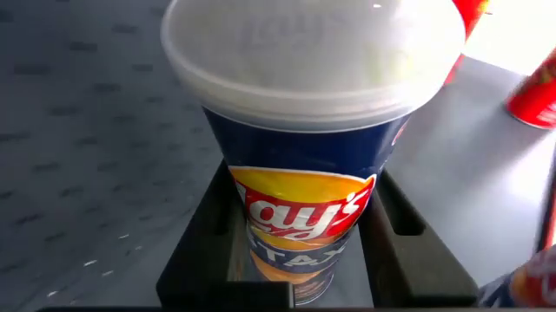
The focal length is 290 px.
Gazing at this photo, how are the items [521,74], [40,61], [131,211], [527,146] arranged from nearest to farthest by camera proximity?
[40,61] < [131,211] < [527,146] < [521,74]

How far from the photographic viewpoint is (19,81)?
0.499 feet

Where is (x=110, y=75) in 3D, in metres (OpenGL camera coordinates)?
(-0.110, 0.057, -0.182)

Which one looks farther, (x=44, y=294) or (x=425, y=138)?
(x=425, y=138)

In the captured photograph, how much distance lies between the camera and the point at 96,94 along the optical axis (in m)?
0.18

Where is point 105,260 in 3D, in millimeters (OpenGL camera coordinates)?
(-153, -86, -247)

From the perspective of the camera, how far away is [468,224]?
0.28 m

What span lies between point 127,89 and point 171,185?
10.3 centimetres

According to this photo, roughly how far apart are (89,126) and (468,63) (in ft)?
1.78

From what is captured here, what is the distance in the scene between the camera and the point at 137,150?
226mm

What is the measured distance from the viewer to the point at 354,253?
26.1 cm

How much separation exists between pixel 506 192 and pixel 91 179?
0.39 m

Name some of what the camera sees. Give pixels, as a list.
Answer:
- can (303, 173)

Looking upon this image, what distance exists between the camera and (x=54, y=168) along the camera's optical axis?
7.24 inches

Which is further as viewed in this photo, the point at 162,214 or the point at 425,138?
the point at 425,138

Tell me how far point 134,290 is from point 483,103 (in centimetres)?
48.8

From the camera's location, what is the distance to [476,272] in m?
0.25

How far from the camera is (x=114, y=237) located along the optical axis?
0.24 metres
